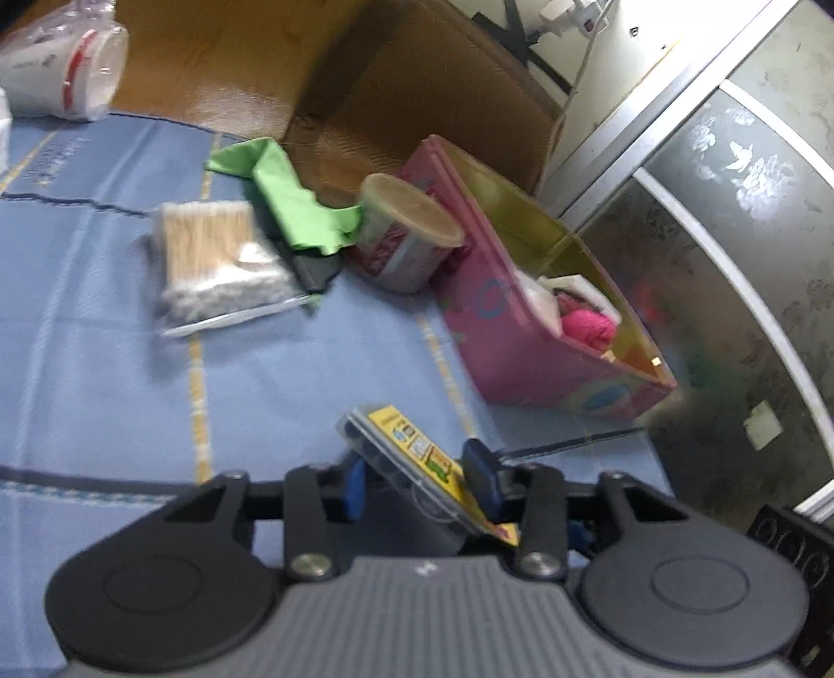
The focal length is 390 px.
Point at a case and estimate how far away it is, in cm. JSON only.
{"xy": [412, 454], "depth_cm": 13.8}
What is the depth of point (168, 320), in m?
0.154
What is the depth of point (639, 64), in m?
0.463
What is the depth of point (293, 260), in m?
0.220
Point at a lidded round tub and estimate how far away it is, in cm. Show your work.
Position in the image: (407, 245)
Opposite edges: (359, 201), (436, 269)
Apparent size = √((436 - 359)² + (269 - 201)²) = 103 px
Real size ≈ 7.4 cm
Depth = focal length · real size / apparent size = 390 · 7.4 / 103 = 28.0 cm
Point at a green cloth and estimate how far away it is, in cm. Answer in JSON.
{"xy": [292, 204], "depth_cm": 24.0}
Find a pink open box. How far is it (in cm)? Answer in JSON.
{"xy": [522, 334], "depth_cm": 24.0}
